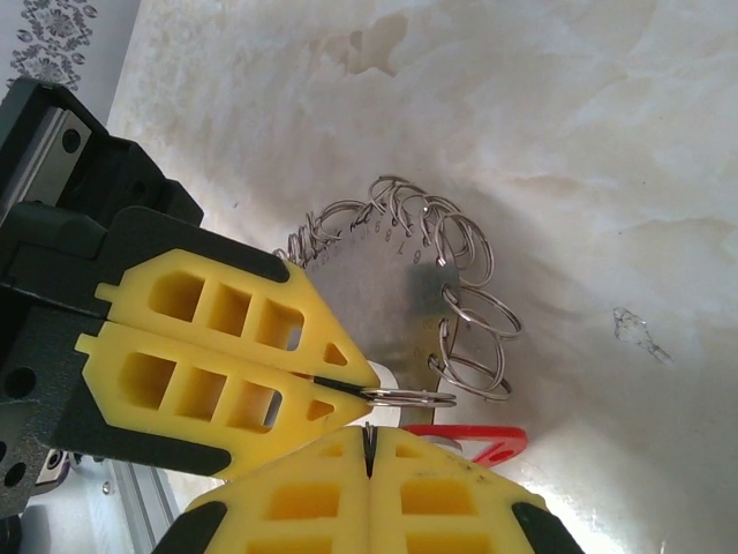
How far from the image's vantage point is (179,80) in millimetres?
393

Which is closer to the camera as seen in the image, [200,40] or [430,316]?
[430,316]

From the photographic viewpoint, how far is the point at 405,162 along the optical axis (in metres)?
0.17

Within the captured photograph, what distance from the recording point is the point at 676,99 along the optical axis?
0.11 m

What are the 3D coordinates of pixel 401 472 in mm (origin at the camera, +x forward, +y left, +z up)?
(72, -5, -30)

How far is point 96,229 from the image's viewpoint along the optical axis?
9.7 centimetres

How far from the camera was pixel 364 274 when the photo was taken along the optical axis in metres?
0.16

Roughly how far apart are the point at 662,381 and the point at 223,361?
0.10m

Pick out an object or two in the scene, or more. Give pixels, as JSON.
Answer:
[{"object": "key", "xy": [479, 442]}, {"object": "keyring", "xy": [369, 289]}]

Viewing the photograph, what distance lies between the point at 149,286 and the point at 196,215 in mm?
69

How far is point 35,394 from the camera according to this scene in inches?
3.57

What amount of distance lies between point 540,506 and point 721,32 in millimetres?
116

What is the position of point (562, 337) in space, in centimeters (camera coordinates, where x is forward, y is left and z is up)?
(12.2, -5.2, -1.5)

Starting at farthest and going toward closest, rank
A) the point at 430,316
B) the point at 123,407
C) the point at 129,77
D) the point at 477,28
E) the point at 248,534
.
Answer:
the point at 129,77, the point at 477,28, the point at 430,316, the point at 123,407, the point at 248,534

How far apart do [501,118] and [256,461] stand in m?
0.12

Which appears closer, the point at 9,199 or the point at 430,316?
the point at 9,199

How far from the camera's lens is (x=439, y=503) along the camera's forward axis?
0.07 m

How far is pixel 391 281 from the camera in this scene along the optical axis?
0.15m
